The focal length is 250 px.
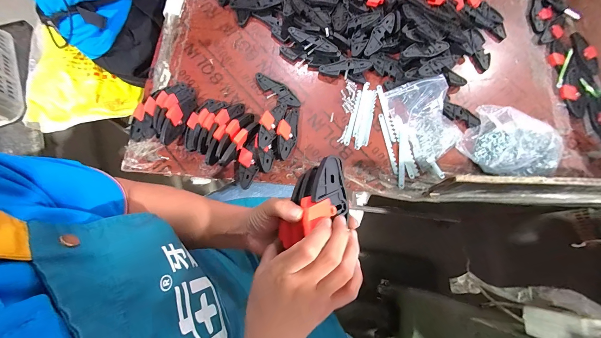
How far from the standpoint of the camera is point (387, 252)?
51.69 inches

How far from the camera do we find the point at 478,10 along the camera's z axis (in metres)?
0.70

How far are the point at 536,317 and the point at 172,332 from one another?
594 mm

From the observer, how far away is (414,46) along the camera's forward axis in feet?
2.07

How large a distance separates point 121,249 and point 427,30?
0.76 metres

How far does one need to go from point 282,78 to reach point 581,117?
75.4 cm

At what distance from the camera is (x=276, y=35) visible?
671 millimetres

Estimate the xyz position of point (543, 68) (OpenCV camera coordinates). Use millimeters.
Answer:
(646, -266, 676)

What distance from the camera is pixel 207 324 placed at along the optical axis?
0.26 meters

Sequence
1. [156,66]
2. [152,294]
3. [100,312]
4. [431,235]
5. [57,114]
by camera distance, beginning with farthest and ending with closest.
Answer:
[431,235] > [57,114] > [156,66] > [152,294] > [100,312]

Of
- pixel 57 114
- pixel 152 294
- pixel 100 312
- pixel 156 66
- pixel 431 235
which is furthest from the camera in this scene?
pixel 431 235

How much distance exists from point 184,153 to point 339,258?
0.46 m

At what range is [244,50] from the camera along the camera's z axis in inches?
26.13

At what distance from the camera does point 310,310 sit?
244 millimetres

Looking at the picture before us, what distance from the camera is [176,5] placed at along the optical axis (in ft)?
2.24

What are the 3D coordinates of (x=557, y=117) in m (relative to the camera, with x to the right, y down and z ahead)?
(0.639, -0.127, 0.631)

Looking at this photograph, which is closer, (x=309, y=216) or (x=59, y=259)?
(x=59, y=259)

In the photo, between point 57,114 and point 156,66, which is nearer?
point 156,66

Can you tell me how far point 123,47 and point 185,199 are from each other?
65.7cm

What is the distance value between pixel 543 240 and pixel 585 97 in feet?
3.97

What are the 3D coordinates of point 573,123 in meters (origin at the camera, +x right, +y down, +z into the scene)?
(0.682, -0.114, 0.635)

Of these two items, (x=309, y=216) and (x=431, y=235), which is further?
(x=431, y=235)

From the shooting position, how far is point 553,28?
70.0 cm
